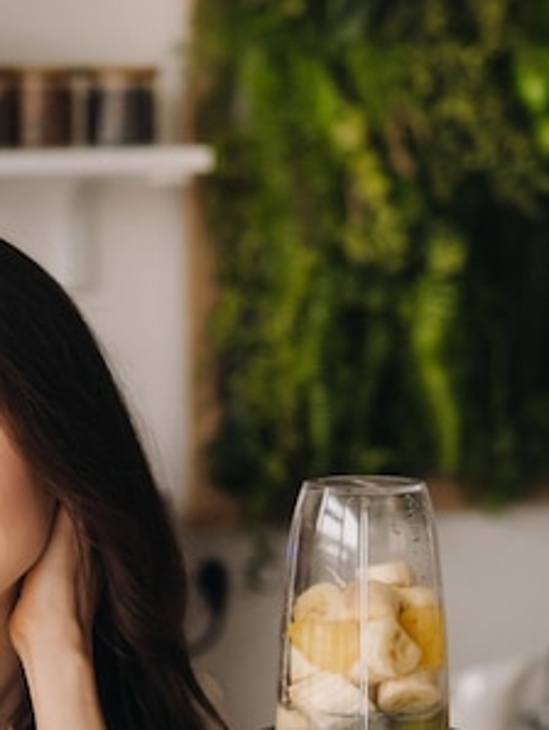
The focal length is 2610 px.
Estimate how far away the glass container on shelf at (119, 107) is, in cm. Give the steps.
Endpoints: (123, 67), (123, 145)
Actual size: about 10.8 cm
Size in the image = 145 - 67 = 78 px
Distance from the camera = focal length * actual size / size in the image = 2610 * 10.8 / 78 = 361.4 cm
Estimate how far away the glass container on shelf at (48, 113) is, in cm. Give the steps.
Endpoints: (45, 68), (44, 147)
Actual size: about 10.8 cm
Size in the image = sqrt((45 - 44)^2 + (147 - 68)^2) = 79 px
Distance from the camera = focal length * actual size / size in the image = 2610 * 10.8 / 79 = 356.8 cm
